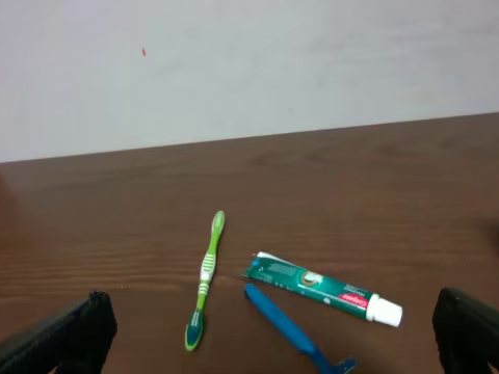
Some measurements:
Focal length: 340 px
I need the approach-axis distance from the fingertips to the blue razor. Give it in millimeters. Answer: 125 mm
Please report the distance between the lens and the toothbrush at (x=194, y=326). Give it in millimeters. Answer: 275 mm
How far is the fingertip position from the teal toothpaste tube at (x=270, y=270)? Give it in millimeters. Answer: 224 mm
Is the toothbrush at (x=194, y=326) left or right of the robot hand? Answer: Left
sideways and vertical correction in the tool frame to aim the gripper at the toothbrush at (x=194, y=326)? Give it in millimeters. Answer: Left by 57 mm, down by 151 mm
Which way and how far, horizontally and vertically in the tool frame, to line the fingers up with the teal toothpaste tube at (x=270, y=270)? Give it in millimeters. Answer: Right by 5 mm, down by 136 mm
